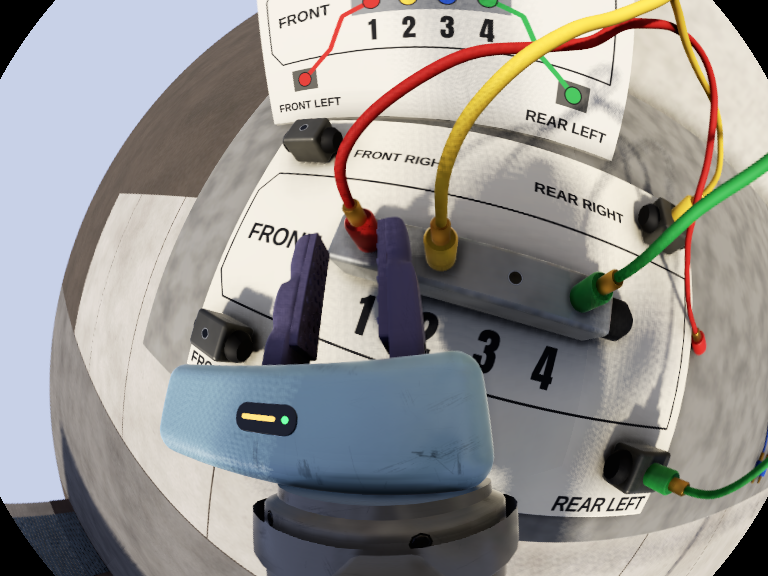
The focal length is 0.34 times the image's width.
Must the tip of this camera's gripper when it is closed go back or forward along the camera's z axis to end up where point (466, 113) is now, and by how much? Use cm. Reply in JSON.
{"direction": "back", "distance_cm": 5.2}

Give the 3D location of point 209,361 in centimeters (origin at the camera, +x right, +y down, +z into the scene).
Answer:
(-16.2, 6.8, 20.1)

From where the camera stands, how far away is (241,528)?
0.890 metres

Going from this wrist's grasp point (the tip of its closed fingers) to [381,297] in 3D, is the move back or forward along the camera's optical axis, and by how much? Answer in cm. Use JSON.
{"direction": "back", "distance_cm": 3.0}

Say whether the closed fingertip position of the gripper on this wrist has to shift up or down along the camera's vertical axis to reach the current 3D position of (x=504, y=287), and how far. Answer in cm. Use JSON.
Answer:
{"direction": "down", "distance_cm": 2.4}

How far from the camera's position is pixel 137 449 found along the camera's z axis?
115.8cm

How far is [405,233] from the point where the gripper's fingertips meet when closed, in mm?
17

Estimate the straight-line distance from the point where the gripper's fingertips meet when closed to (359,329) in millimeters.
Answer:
86

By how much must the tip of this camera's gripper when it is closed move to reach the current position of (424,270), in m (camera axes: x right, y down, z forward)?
(0.024, 0.015, 0.029)

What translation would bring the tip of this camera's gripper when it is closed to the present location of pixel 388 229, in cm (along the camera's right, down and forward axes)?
(0.4, 0.1, -1.3)

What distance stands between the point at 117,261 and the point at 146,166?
1.418m

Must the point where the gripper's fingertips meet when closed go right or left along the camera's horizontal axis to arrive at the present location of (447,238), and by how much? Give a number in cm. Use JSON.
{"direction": "right", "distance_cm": 3.1}

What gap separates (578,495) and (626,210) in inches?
9.46

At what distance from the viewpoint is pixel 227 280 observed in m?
0.219

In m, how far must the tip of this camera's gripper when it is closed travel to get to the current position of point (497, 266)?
0.070

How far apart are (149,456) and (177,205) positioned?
203.0 centimetres

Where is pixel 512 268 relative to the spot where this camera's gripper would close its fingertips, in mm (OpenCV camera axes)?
(74, 14, 19)

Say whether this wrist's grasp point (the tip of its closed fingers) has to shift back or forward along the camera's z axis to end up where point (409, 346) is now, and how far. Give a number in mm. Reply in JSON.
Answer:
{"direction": "back", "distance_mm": 43}

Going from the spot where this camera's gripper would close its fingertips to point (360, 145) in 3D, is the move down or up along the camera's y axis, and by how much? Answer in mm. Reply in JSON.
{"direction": "up", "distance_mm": 113}

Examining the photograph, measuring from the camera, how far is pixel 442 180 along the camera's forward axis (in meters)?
0.084
